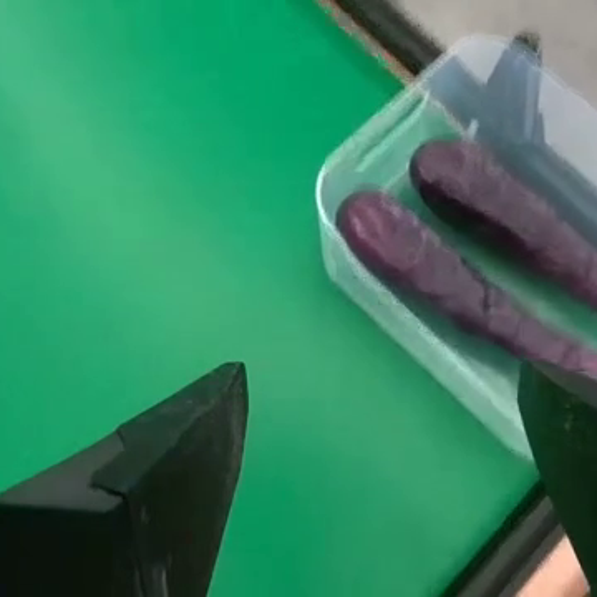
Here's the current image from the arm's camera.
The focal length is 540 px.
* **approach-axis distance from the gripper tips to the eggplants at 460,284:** 16.5 cm
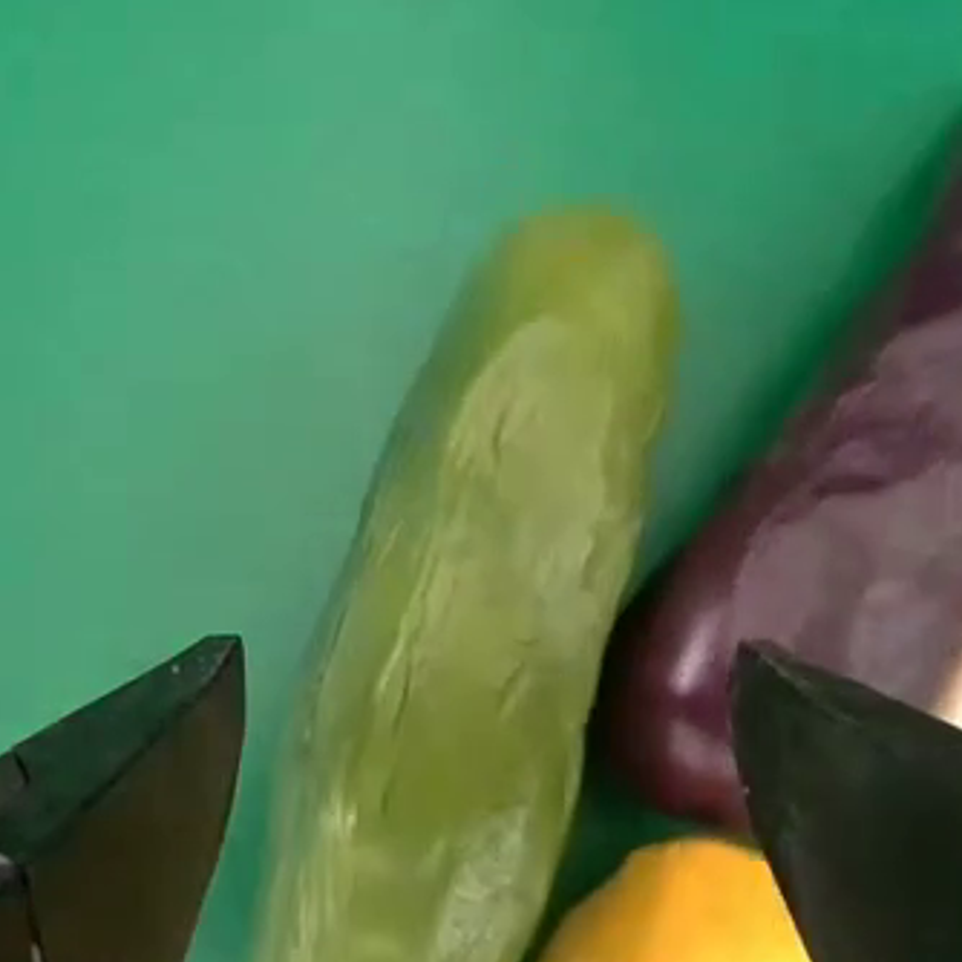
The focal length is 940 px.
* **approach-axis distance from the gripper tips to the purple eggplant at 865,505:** 3.3 cm
